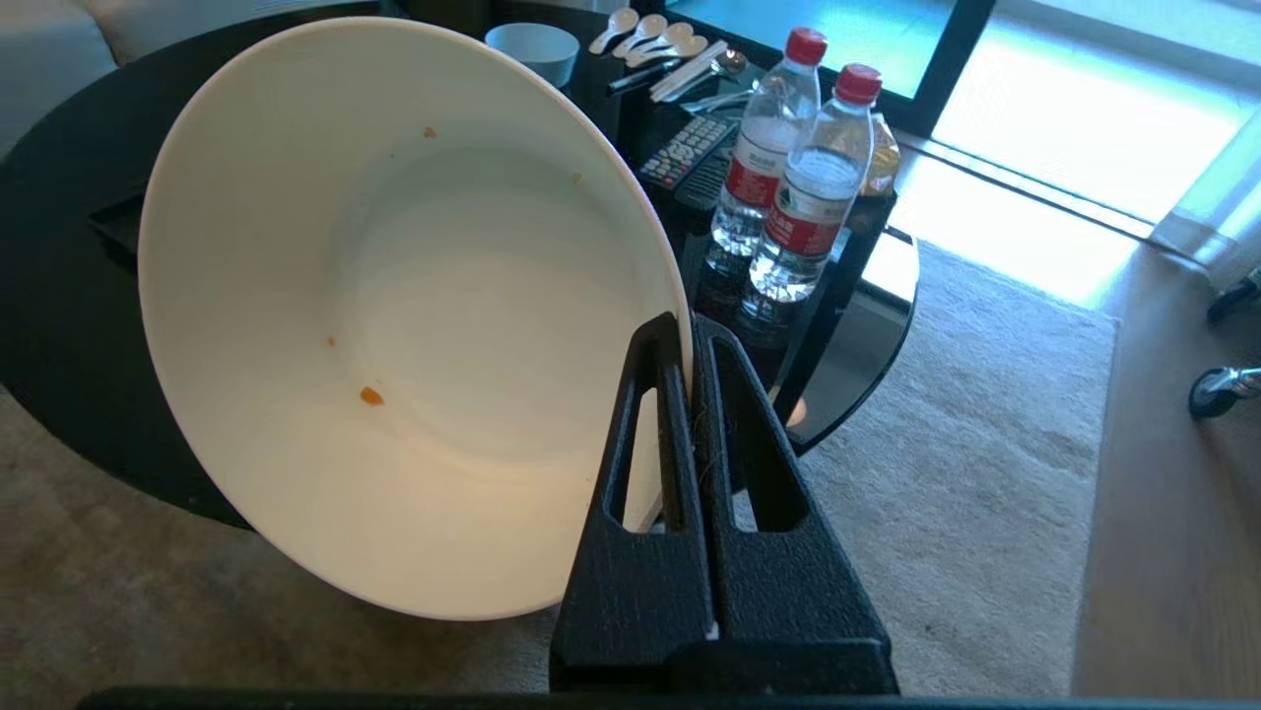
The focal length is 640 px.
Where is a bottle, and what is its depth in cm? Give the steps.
Pixel: (829, 159)
Endpoints: (760, 320), (870, 67)
Apparent size = sqrt((870 - 760)^2 + (320 - 67)^2) = 276 px
Real size: about 22.8 cm
Depth = focal length * real size / apparent size = 640 * 22.8 / 276 = 52.9 cm
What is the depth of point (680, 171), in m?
0.71
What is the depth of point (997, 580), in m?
0.92
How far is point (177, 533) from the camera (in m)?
0.83
